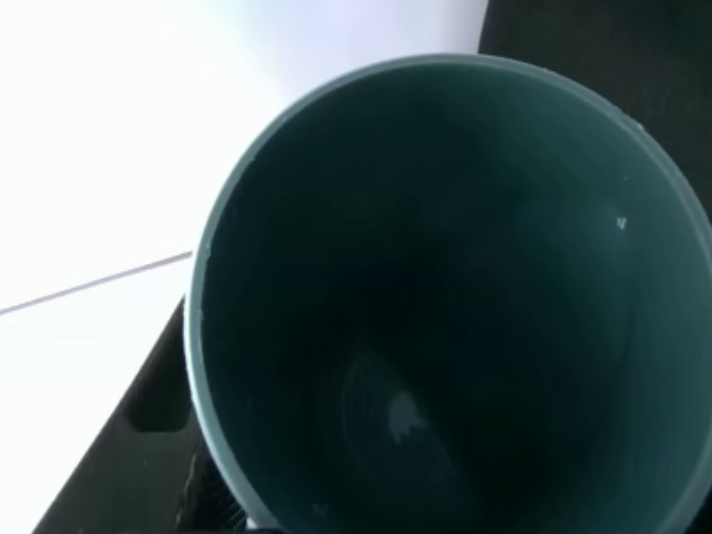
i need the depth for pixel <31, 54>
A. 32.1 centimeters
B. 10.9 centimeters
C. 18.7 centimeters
A
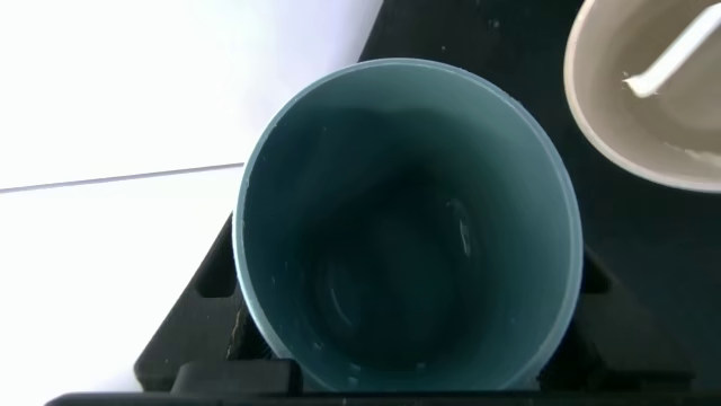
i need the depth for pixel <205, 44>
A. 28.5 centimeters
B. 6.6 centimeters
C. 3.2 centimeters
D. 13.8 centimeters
A
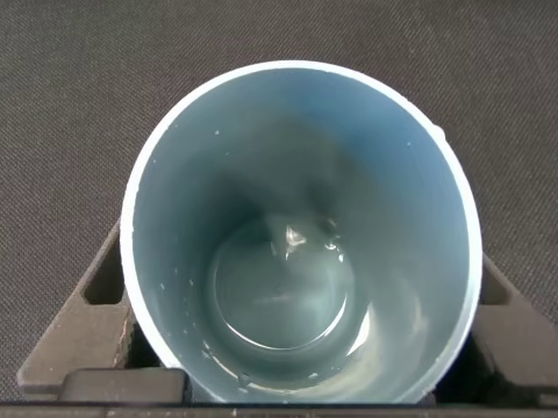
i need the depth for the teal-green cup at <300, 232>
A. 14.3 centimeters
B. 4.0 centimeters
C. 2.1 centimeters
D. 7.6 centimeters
A
